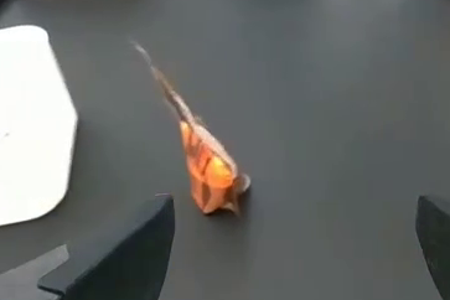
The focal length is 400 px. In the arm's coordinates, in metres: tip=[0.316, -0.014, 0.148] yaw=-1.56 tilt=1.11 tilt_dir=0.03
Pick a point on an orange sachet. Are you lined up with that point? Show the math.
Orange sachet: pixel (220, 184)
Where the gripper would land if it went straight down: below the picture
Error right in the picture ≈ -0.039 m
Error up in the picture ≈ 0.094 m
Picture right, in the arm's axes = (cos(yaw), sin(yaw)) = (cos(-1.56), sin(-1.56)) = (0.011, -1.000)
Picture up, in the arm's axes = (-sin(yaw), cos(yaw)) = (1.000, 0.011)
Move = error right × picture right + error up × picture up = -0.039 × (0.011, -1.000) + 0.094 × (1.000, 0.011) = (0.094, 0.040) m
Target = tip + move = (0.316, -0.014) + (0.094, 0.040) = (0.410, 0.026) m
Distance to move = √(0.094² + 0.040²) = 0.102 m
Lined up (within 0.02 m)? 0.102 ≥ 0.02, so no
